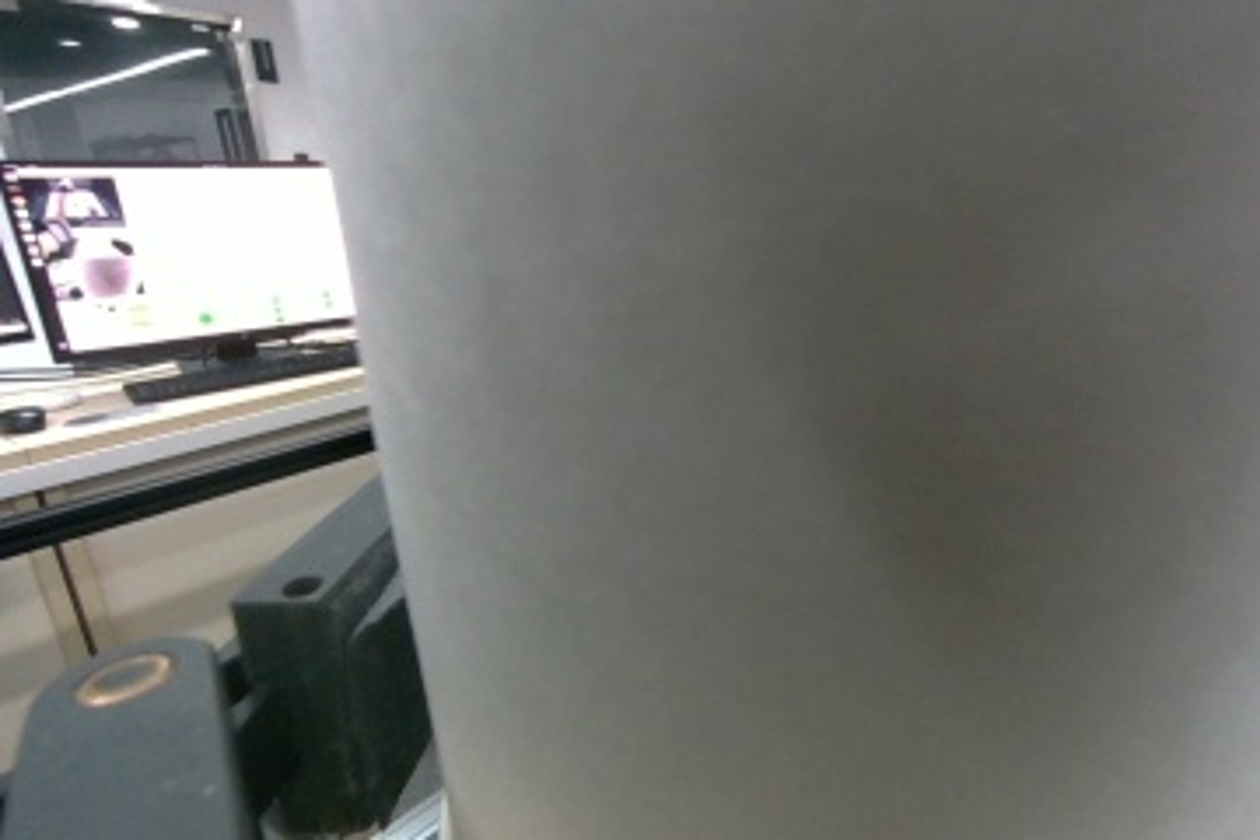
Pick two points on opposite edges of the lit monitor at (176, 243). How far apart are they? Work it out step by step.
True size ≈ 35.0 cm
Edges: (176, 166), (176, 348)
Size in pixels = 348 - 166 = 182 px
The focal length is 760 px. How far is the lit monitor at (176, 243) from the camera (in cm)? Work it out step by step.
Depth = focal length * true size / size in pixels = 760 * 35.0 / 182 = 146.2 cm
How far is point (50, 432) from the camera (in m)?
1.183
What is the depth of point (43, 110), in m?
2.850
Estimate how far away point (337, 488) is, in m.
1.531
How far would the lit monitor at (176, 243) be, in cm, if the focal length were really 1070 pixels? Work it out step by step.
Depth = focal length * true size / size in pixels = 1070 * 35.0 / 182 = 205.8 cm
